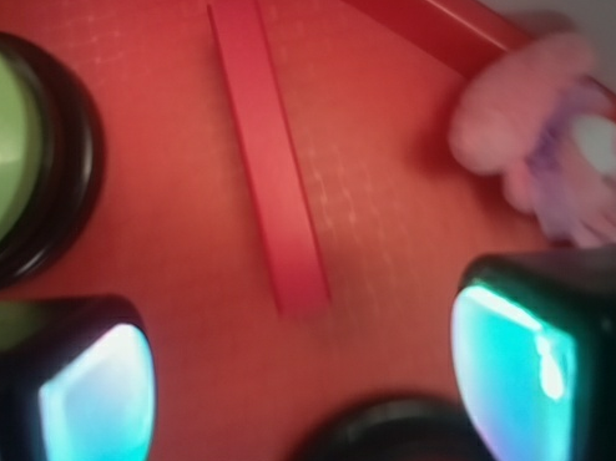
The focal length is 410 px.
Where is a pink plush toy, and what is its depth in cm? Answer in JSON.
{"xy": [548, 136], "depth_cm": 12.5}
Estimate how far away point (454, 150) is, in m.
0.126
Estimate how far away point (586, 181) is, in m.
0.120
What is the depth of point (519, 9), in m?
0.131
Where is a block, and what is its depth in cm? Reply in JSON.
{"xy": [267, 156], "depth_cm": 11.1}
